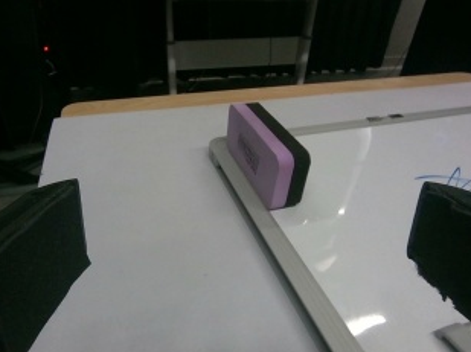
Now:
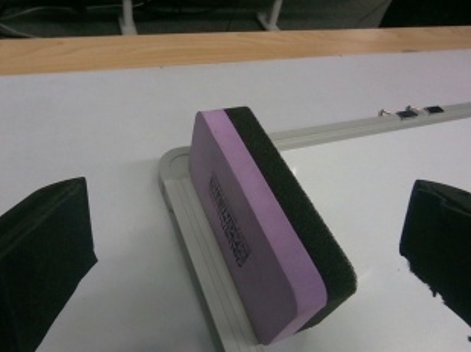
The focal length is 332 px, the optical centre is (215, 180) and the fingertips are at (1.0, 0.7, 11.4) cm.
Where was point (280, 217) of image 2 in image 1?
[272, 135]
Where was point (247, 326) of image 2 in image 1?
[261, 204]
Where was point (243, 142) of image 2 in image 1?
[254, 113]
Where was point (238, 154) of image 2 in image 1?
[252, 117]
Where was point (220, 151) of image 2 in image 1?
[242, 117]
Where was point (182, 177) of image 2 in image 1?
[223, 149]
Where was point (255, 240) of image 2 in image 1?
[260, 148]
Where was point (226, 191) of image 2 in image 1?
[246, 136]
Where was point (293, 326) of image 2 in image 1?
[281, 183]
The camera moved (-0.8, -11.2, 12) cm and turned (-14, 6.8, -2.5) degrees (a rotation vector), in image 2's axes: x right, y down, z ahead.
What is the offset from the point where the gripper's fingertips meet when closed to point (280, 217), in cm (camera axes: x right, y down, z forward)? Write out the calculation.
In image 1: (272, 135)
Lens distortion: small
Without the rotation = (272, 135) rotated by (14, -6.8, 2.5) degrees = (238, 51)
Parallax in y = 51 - 217 = -166 px
Pixels from centre = 51 - 180 = -129 px
Depth = (focal length * move down - pixels from centre * move ahead) / parallax = (332 * (-11.2) - (-129) * 12) / (-166) = (-3718.4 - (-1548)) / (-166) = -2170.4 / (-166) = 13.1 cm
Right of the camera = (x - centre x) * depth / focal length = (280 - 215) * 13.1 / 332 = 2.6 cm
Down from the camera = (y - centre y) * depth / focal length = (217 - 180) * 13.1 / 332 = 1.5 cm
From the fingertips = (right, down, depth) - fingertips = (2.6, 1.5, 13.1) - (1.0, 0.7, 11.4) = (1.6, 0.8, 1.7) cm
Between the fingers? maybe
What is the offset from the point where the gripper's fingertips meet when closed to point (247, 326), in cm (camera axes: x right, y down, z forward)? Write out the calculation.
In image 1: (261, 204)
Lens distortion: small
Without the rotation = (261, 204) rotated by (14, -6.8, 2.5) degrees = (222, 123)
Parallax in y = 123 - 326 = -203 px
Pixels from centre = 123 - 180 = -57 px
Depth = (focal length * move down - pixels from centre * move ahead) / parallax = (332 * (-11.2) - (-57) * 12) / (-203) = (-3718.4 - (-684)) / (-203) = -3034.4 / (-203) = 14.9 cm
Right of the camera = (x - centre x) * depth / focal length = (247 - 215) * 14.9 / 332 = 1.4 cm
Down from the camera = (y - centre y) * depth / focal length = (326 - 180) * 14.9 / 332 = 6.6 cm
From the fingertips = (right, down, depth) - fingertips = (1.4, 6.6, 14.9) - (1.0, 0.7, 11.4) = (0.4, 5.9, 3.5) cm
Between the fingers? no
